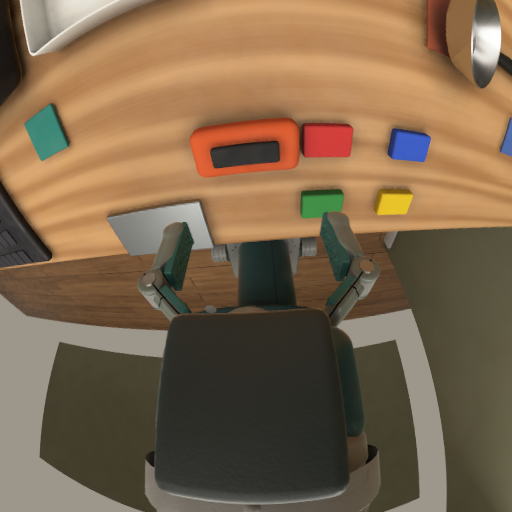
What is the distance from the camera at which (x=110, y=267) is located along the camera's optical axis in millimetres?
1581

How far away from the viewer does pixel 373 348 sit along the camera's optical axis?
128.60 inches

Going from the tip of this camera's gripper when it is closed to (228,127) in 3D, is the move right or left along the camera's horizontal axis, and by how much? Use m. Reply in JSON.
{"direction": "left", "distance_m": 0.023}

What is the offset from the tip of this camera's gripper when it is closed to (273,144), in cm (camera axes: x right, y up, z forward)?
(1.5, 7.7, 5.4)

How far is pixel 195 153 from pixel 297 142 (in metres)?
0.09

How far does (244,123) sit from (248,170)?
0.04 meters

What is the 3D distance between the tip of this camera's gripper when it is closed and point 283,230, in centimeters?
18.2

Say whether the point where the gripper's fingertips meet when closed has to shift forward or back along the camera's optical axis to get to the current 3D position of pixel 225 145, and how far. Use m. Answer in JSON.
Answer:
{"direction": "forward", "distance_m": 0.061}

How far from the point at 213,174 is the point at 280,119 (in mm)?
80

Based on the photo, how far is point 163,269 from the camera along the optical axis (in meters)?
0.10

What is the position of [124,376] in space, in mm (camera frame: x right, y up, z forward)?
(-2416, -2214, 3271)

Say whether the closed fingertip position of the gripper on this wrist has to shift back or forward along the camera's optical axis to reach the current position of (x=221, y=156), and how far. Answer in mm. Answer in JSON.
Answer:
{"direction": "forward", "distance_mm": 61}

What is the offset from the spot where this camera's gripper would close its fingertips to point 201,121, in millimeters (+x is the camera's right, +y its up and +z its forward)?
(-51, 112, 66)

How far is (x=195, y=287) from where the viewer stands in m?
1.79

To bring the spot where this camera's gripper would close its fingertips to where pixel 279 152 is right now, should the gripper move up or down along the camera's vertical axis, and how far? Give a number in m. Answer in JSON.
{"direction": "up", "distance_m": 0.073}

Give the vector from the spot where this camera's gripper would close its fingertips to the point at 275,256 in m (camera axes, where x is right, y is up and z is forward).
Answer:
(0.057, -0.018, 0.534)

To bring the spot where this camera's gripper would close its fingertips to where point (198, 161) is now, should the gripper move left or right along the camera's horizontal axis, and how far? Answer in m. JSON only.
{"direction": "left", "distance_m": 0.052}

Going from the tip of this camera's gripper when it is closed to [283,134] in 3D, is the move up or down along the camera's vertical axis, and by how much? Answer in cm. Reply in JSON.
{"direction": "up", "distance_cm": 8.7}

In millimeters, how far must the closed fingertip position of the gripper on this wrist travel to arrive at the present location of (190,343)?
89

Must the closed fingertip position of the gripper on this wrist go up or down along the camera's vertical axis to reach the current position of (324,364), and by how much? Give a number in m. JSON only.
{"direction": "down", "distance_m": 0.034}
